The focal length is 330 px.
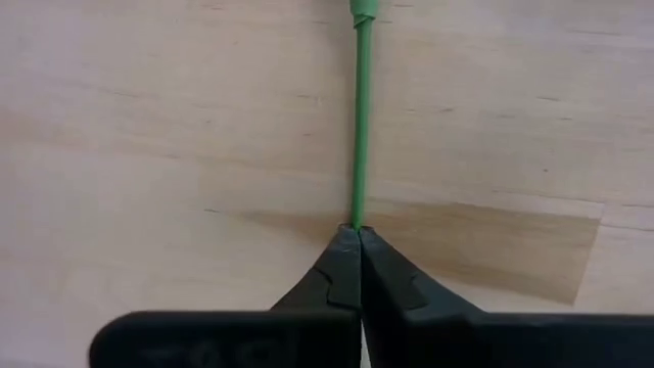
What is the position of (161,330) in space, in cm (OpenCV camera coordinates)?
(-1.8, 1.5, 3.5)

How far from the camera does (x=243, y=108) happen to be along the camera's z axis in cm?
8.8

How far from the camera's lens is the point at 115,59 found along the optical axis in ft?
0.289

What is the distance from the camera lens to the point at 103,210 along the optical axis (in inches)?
4.00

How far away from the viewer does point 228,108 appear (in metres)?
0.089

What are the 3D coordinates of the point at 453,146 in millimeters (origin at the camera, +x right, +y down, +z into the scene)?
(32, -10, 86)

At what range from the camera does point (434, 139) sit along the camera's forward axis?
3.37 inches

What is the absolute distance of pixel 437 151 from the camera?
3.40 inches

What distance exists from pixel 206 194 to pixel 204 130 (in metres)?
0.019

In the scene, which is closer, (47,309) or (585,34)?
(585,34)

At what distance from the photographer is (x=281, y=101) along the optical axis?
0.087 m

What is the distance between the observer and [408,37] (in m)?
0.079

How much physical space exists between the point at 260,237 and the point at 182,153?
33 mm

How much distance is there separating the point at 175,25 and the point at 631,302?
14.5 cm

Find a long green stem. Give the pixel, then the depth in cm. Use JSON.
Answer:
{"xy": [360, 113], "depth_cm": 8.4}

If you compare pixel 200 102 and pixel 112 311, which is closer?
pixel 200 102

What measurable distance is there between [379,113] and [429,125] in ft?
0.043

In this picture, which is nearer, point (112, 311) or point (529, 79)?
point (529, 79)
